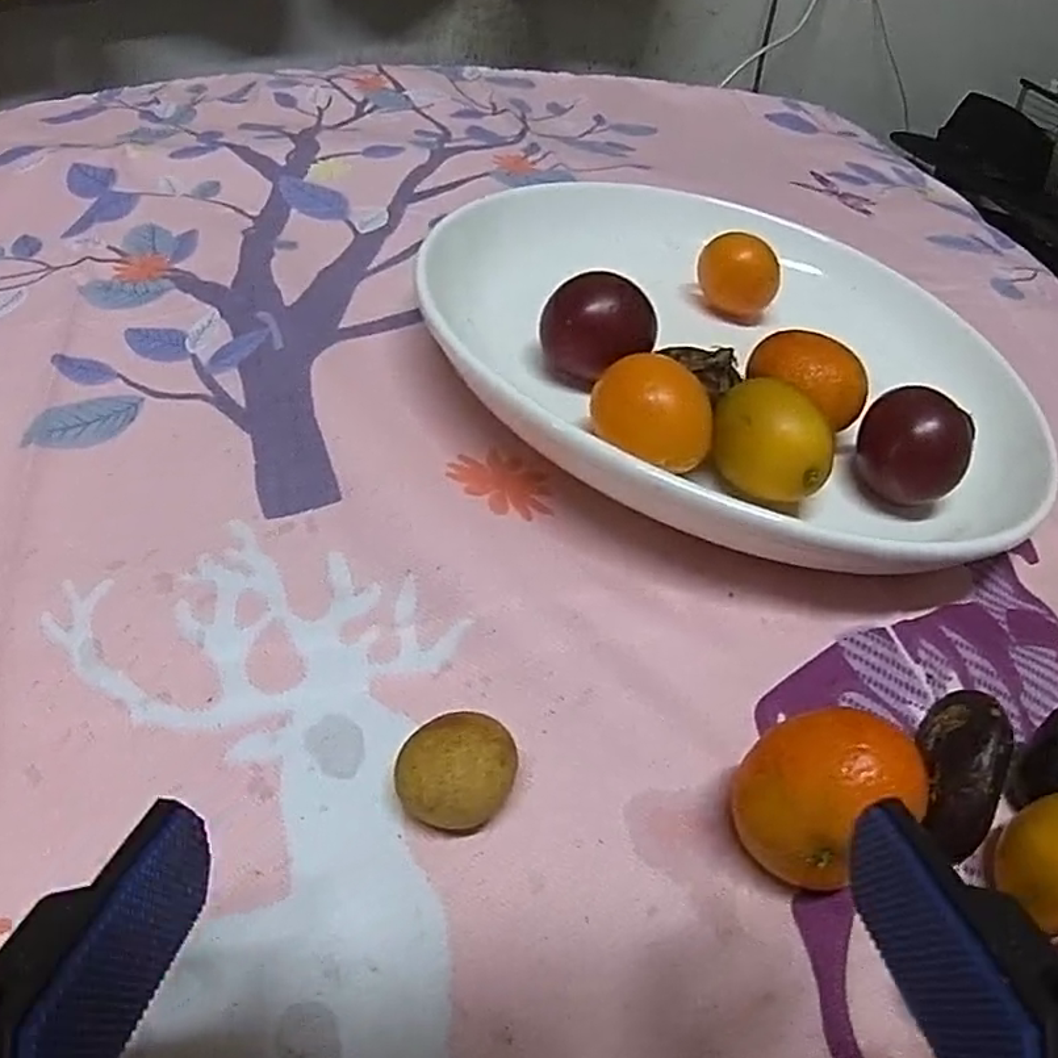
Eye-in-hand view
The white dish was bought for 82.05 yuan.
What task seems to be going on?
The gripper seems to be picking up small fruits, perhaps to move them to or from the dish.

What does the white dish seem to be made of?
It seems to be made of glazed ceramic.

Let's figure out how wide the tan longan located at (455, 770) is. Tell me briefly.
Maybe 2.4cm.

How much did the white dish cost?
The white dish cost 82.05 yuan.

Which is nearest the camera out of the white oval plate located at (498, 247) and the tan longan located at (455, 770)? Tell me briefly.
The tan longan is closest.

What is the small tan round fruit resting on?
It is resting on the pink patterned cloth.

